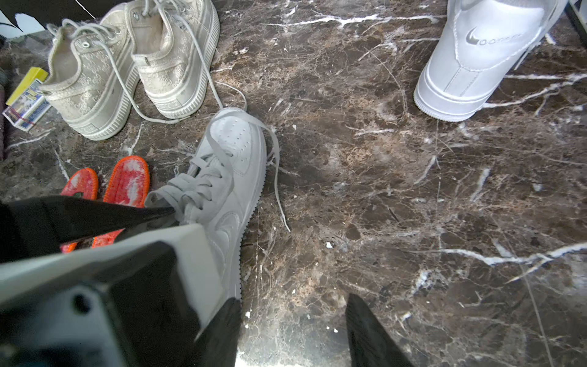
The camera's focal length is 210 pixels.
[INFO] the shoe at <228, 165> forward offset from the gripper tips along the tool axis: 14 cm
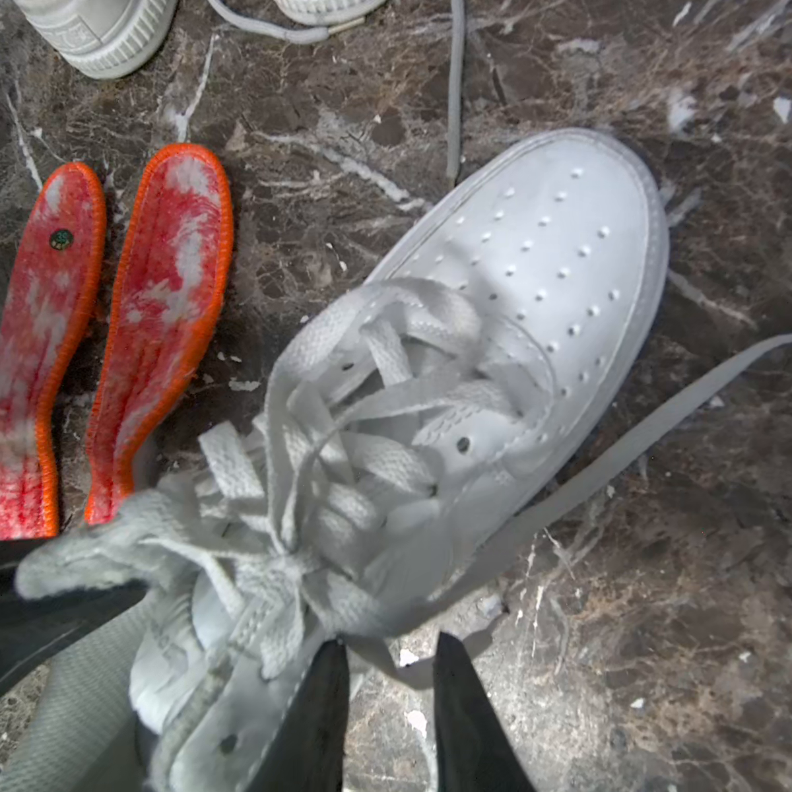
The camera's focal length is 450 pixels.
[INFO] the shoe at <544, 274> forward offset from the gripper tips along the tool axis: 7 cm
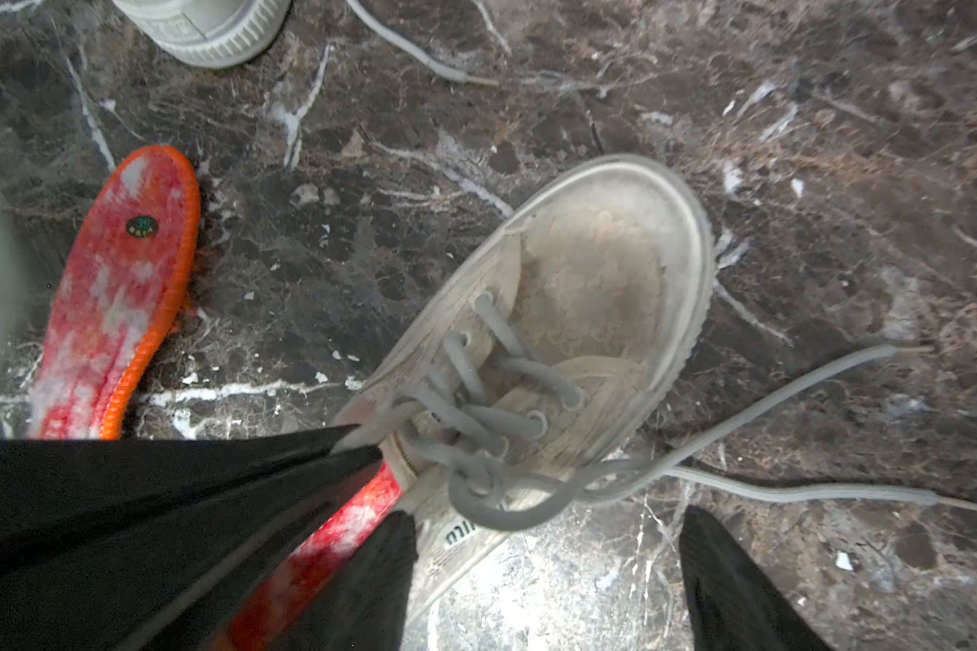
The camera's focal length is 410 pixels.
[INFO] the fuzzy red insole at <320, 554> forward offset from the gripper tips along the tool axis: 5 cm
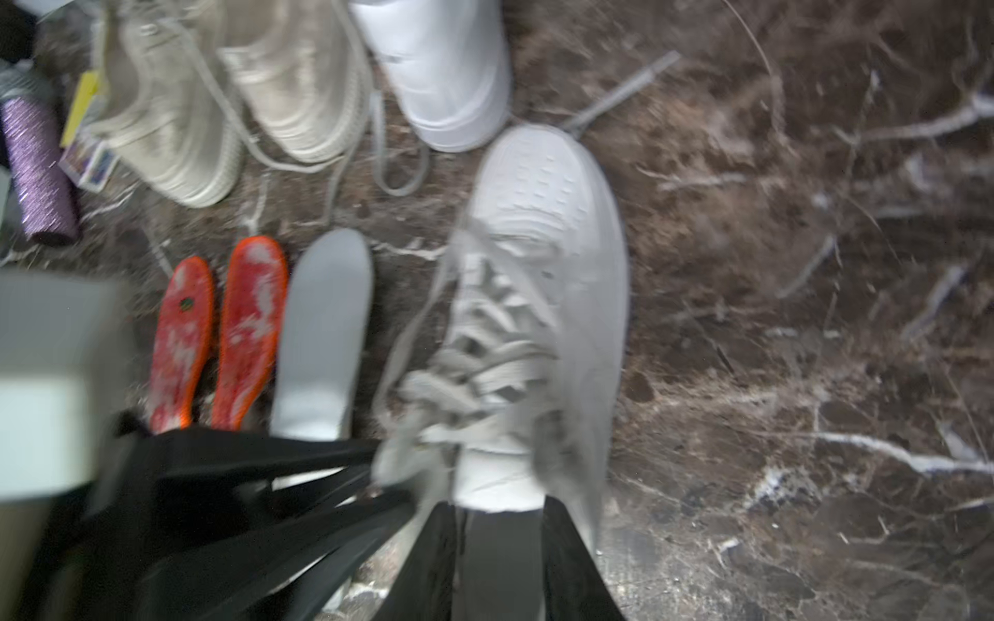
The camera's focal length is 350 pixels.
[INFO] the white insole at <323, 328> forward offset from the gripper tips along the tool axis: 18 cm
